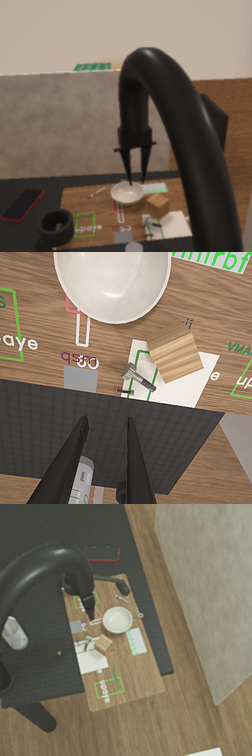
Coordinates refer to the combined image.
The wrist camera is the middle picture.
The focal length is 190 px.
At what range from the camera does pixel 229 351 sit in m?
0.253

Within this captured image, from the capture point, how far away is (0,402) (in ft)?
1.016

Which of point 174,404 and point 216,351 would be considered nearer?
point 216,351

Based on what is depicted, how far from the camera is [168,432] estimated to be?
0.340 meters

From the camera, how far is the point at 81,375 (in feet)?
0.914

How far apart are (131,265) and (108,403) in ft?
0.639

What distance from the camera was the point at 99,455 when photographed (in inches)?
14.93

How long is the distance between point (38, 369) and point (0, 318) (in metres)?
0.076

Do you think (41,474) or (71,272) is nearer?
(71,272)

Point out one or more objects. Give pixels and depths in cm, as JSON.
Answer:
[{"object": "bolt", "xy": [131, 373], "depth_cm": 24.9}, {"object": "cube", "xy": [174, 351], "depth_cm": 20.3}, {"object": "bowl", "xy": [113, 282], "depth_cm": 20.9}]

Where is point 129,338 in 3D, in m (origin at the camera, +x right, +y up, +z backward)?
(0.005, 0.052, -0.246)

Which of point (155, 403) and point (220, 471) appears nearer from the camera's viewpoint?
point (155, 403)

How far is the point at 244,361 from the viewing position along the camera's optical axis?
261mm

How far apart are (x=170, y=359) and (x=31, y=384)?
210 millimetres

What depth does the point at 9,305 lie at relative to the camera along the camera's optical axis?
22.8cm

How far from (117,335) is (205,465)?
180.3 cm

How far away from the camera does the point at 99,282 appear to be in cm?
20.9

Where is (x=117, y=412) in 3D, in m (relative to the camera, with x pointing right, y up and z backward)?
(-0.013, -0.057, -0.316)
